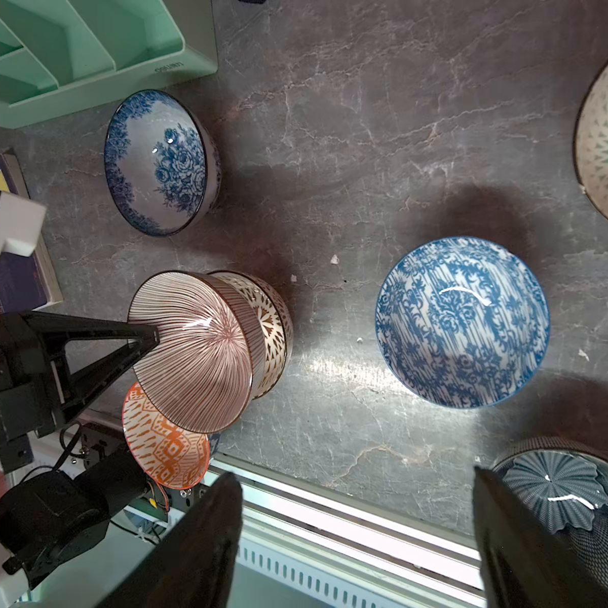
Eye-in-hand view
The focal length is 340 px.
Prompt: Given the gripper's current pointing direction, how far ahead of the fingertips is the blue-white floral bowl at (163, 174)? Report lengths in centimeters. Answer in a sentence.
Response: Ignoring sideways offset, the blue-white floral bowl at (163, 174) is ahead of the fingertips along the tool axis by 30.4 centimeters.

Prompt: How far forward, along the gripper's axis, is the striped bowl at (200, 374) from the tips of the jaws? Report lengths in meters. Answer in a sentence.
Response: Projected onto the approach axis, the distance from the fingertips to the striped bowl at (200, 374) comes to 0.169 meters.

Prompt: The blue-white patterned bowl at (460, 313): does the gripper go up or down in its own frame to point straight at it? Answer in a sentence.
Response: To aim directly at the blue-white patterned bowl at (460, 313), the end effector must shift, in its own frame, down.

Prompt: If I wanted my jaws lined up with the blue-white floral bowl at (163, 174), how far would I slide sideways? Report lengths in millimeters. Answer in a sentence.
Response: Measured sideways from the fingers, the position of the blue-white floral bowl at (163, 174) is 197 millimeters to the left.

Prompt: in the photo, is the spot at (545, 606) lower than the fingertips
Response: Yes.

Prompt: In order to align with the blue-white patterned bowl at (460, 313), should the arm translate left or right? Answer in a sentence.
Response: The blue-white patterned bowl at (460, 313) is positioned to the gripper's right.

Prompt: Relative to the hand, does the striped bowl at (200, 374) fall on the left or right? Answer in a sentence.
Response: In this image, the striped bowl at (200, 374) sits on the gripper's left.

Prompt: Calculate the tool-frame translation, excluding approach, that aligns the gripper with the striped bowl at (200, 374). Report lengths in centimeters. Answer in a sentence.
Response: The alignment correction needed for the striped bowl at (200, 374) in gripper coordinates is 13.0 centimeters to the left and 9.6 centimeters down.

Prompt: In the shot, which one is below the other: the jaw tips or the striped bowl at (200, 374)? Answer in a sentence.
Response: The jaw tips appear below the striped bowl at (200, 374) in the shot.

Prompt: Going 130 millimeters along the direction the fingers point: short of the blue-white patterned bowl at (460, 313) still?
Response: Yes.

